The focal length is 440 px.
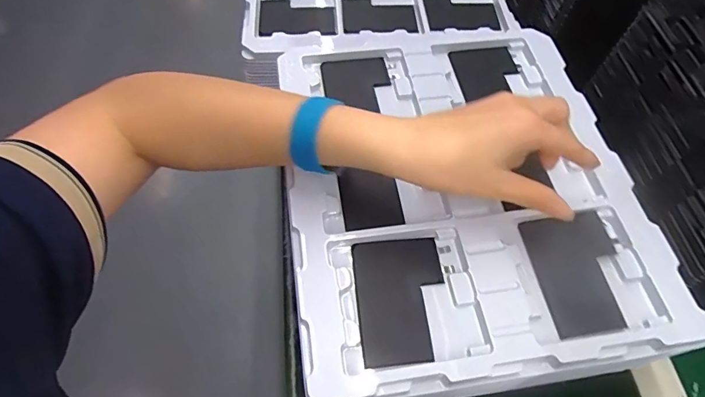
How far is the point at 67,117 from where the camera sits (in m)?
0.300

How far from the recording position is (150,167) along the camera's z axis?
1.077ft

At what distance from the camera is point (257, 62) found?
0.482m

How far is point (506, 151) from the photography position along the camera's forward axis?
0.905ft

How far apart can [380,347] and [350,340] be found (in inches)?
0.83

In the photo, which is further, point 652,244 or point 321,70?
point 321,70

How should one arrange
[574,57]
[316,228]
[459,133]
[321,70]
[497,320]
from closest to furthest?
[459,133] → [497,320] → [316,228] → [321,70] → [574,57]

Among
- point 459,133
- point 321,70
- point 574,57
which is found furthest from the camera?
point 574,57

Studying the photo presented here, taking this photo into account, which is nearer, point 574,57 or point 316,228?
point 316,228

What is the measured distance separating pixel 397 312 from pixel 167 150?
199mm

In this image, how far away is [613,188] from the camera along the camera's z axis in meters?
0.359

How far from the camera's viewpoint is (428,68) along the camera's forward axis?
42.4cm

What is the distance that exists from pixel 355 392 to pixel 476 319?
9.6 centimetres

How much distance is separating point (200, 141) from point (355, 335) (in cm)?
17.1

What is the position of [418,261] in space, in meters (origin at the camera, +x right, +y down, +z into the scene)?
(0.049, 0.047, 0.330)

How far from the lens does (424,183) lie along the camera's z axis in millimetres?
284

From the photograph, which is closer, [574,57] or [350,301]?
[350,301]

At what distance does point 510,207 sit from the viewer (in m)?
0.345

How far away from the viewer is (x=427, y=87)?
0.411 m

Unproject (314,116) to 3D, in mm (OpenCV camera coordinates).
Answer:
(-25, -53, 286)

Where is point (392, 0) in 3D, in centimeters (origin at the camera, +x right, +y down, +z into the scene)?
(5.0, -24.7, 54.2)

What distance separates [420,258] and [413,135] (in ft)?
0.340

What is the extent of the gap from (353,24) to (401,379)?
0.394 metres
